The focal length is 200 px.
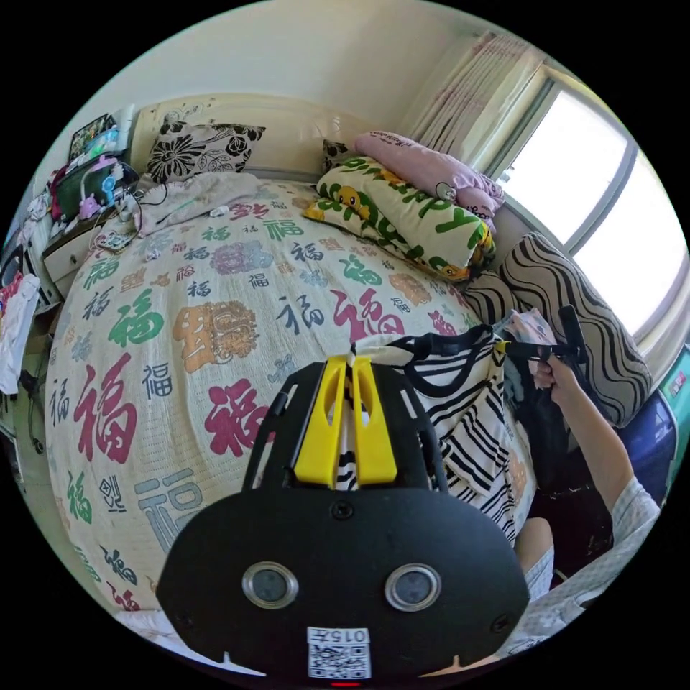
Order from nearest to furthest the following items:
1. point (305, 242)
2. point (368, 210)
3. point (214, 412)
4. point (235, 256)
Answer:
point (214, 412), point (235, 256), point (305, 242), point (368, 210)

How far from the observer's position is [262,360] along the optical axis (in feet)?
1.197

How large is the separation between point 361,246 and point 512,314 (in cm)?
63.3

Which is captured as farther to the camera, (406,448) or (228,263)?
(228,263)

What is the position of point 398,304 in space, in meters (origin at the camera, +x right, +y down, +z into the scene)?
(0.158, -0.151, 0.618)

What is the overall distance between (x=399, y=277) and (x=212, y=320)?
0.643 m

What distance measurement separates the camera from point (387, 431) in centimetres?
7.5

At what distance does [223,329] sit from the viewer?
364mm

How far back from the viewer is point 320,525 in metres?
0.042

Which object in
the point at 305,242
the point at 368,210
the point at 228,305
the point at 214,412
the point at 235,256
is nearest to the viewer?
the point at 214,412

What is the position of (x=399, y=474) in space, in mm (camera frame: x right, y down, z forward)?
(18, 42, 60)

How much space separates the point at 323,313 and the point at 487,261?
997 millimetres

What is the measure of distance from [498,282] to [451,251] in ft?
1.095

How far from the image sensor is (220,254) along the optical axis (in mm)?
476

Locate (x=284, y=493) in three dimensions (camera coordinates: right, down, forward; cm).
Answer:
(-1.9, 4.2, 4.9)

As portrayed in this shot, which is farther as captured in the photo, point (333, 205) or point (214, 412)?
point (333, 205)

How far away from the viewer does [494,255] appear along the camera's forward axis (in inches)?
33.02

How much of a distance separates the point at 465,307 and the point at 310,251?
2.351 ft

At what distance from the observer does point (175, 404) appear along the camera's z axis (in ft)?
0.848

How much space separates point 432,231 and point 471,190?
1.014 feet

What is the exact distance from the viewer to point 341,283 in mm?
565

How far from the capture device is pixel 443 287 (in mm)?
848

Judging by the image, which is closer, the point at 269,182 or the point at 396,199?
the point at 396,199
